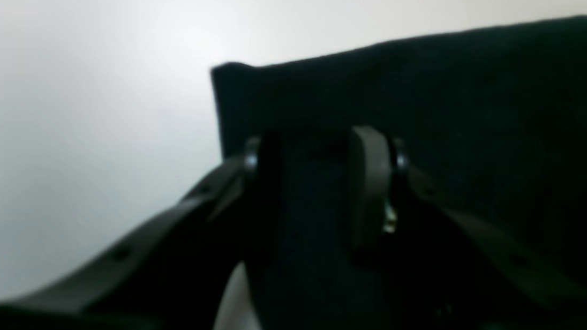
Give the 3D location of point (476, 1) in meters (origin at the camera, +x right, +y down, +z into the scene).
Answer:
(0.116, -0.104, 0.174)

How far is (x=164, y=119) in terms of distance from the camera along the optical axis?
134mm

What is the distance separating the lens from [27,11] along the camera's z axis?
0.133m

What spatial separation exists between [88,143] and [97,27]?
5.2 cm

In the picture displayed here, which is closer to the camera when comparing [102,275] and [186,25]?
[102,275]

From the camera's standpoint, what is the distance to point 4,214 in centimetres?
12.1

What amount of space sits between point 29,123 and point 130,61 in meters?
0.046

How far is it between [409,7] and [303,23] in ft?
0.218

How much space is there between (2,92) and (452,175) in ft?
0.641

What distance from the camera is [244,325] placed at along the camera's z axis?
11.5cm

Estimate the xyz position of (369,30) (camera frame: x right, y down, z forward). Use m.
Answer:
(0.043, -0.075, 0.158)

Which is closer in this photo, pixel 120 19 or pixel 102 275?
pixel 102 275

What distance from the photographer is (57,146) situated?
0.127m

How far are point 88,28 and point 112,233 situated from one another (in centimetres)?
9.0

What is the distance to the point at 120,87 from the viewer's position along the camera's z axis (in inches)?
5.24

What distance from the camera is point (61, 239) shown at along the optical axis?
4.82 inches

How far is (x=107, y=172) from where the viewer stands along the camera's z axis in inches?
5.06

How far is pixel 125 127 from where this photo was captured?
5.19 inches

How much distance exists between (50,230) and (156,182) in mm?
43

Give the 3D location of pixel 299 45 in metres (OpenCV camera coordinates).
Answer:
(0.003, -0.061, 0.150)
